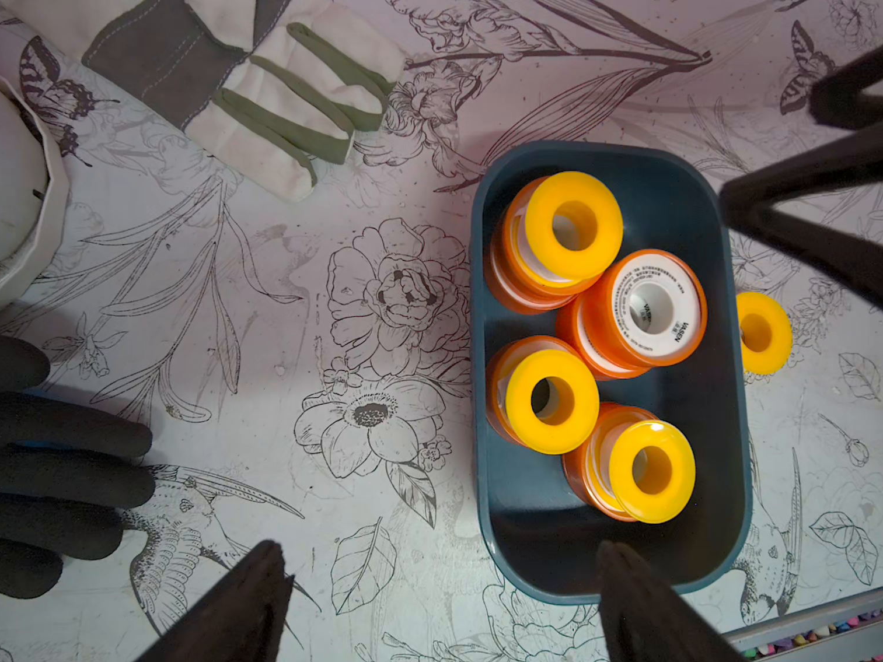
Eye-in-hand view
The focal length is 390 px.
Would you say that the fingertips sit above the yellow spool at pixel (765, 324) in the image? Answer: No.
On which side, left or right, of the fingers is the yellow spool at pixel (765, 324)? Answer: Right, that's it.
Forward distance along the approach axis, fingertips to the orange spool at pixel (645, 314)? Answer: The orange spool at pixel (645, 314): 19.1 centimeters.
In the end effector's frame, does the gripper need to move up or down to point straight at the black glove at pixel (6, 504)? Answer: To aim directly at the black glove at pixel (6, 504), the end effector must shift, in its own frame, down.
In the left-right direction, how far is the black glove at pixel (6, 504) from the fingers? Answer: 24.2 centimeters to the left or so.
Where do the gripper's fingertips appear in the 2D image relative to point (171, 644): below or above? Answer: The gripper's fingertips appear above point (171, 644) in the 2D image.
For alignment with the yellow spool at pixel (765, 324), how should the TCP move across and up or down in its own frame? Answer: Move 24.0 centimeters to the right and 3.4 centimeters down.
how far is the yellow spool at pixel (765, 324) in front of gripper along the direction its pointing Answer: 20.8 centimeters.
